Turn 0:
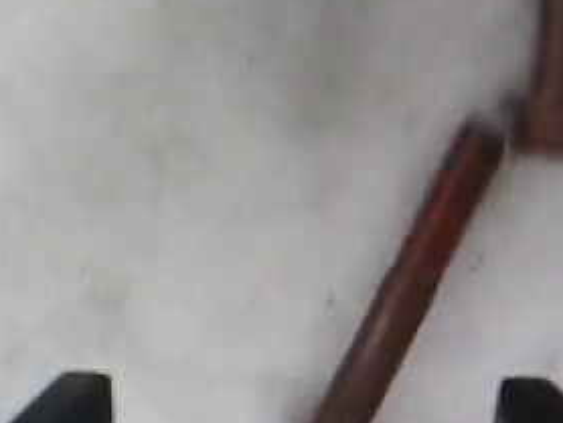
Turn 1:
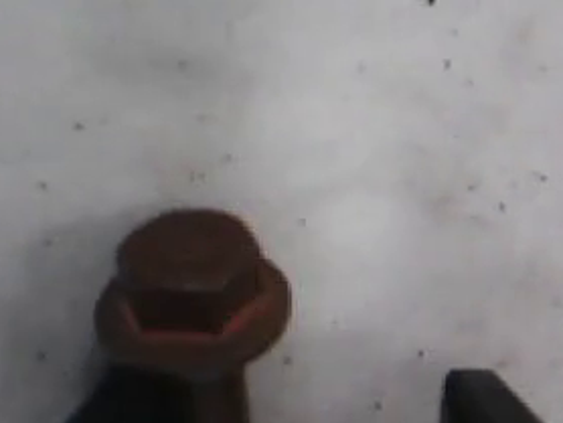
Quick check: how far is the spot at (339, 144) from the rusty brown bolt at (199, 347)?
about 30 mm

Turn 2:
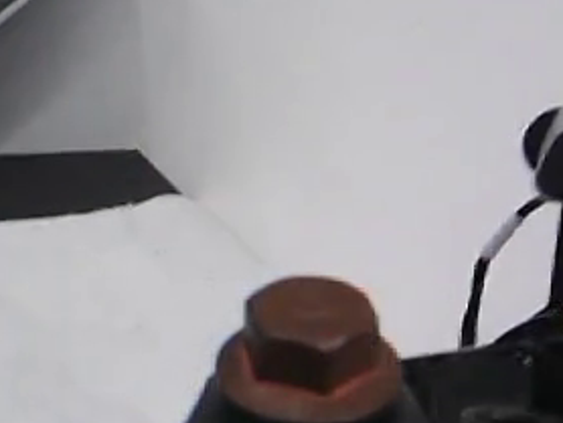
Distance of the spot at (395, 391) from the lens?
about 103 mm

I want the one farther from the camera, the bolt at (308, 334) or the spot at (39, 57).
the spot at (39, 57)

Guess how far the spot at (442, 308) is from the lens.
about 788 mm

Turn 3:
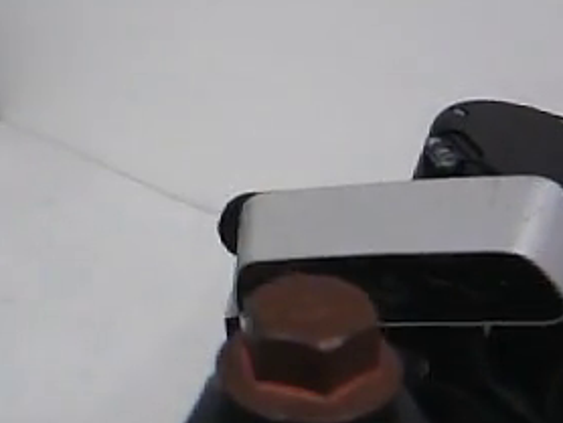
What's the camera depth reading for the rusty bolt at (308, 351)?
about 97 mm

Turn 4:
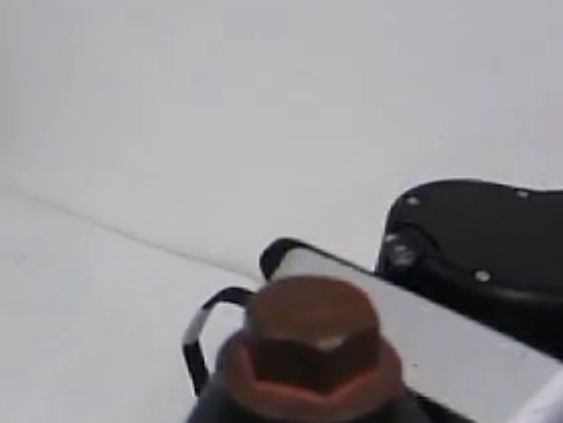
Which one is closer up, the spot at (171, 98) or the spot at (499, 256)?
the spot at (499, 256)

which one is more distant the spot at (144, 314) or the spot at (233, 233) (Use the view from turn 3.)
the spot at (144, 314)

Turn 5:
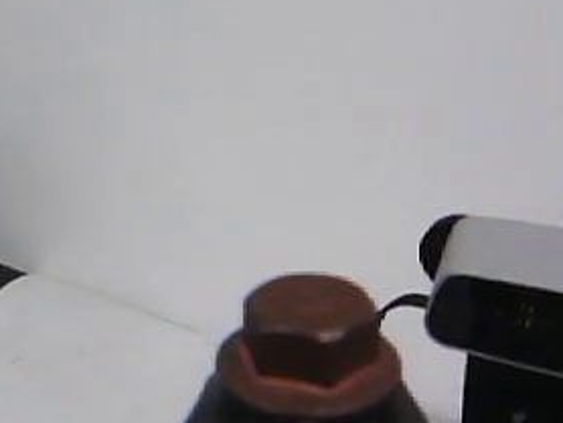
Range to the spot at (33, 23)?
about 740 mm

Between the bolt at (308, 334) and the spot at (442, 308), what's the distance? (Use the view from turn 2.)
about 703 mm

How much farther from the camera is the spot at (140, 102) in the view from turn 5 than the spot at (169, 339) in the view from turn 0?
549 mm

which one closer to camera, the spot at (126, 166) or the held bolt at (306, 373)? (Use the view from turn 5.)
the held bolt at (306, 373)

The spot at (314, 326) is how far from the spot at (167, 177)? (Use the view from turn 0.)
about 41 mm

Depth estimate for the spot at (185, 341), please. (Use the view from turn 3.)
about 682 mm

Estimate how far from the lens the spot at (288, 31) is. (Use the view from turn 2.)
about 822 mm

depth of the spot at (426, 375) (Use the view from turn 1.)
about 130 mm

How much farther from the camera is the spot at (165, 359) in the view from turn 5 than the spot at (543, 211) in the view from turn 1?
662 mm

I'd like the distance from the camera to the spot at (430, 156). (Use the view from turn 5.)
about 693 mm

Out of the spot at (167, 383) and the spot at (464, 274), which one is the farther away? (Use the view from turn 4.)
the spot at (167, 383)

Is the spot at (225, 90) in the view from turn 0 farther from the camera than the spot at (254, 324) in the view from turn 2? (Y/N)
Y

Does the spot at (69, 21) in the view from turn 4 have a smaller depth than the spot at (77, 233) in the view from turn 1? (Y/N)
N

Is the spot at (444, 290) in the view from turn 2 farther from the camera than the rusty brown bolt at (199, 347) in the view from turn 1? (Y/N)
Y

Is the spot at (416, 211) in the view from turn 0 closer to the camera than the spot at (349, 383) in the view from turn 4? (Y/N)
N

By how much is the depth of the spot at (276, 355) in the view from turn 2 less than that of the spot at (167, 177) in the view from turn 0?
91 mm

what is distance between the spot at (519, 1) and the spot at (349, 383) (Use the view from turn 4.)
about 580 mm

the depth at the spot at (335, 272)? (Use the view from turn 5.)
about 753 mm

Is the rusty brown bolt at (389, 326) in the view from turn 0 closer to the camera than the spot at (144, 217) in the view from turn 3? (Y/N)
Y

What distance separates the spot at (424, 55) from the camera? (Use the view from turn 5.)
about 663 mm

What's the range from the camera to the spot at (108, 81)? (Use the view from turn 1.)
about 99 mm

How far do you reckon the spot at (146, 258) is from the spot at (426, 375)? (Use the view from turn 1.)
about 51 mm

